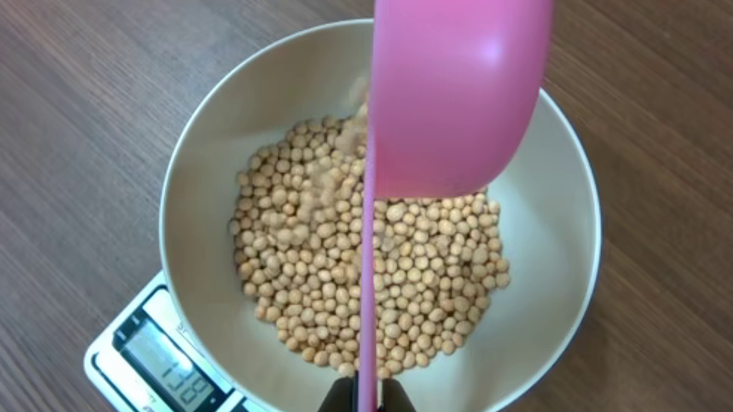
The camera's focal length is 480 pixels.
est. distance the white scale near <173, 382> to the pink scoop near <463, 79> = 218 mm.
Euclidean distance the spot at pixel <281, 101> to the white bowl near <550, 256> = 141 mm.
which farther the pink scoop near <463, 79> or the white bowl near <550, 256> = The white bowl.
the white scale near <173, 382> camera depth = 241 mm.
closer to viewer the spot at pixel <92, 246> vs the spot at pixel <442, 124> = The spot at pixel <442, 124>.
